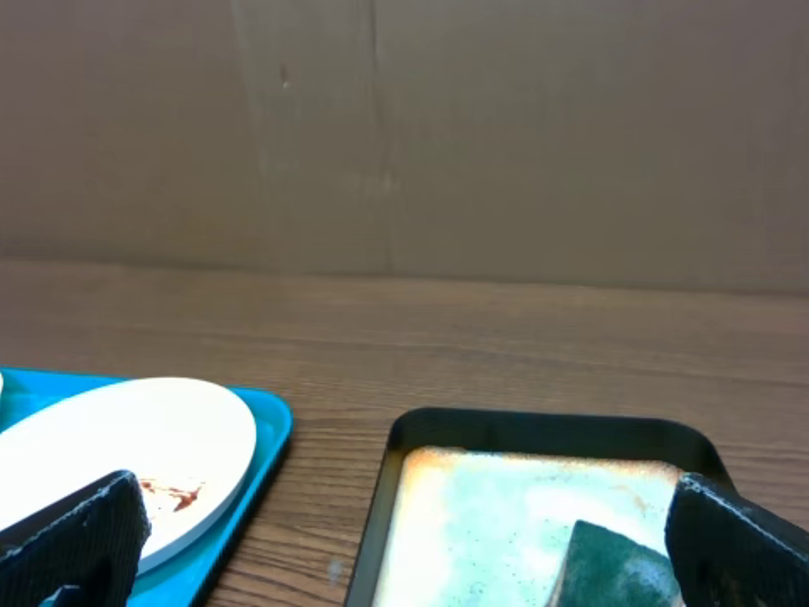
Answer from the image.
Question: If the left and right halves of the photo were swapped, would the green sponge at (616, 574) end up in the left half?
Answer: Yes.

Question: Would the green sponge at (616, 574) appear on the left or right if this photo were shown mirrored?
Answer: Left.

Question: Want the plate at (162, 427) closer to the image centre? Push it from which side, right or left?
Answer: Left.

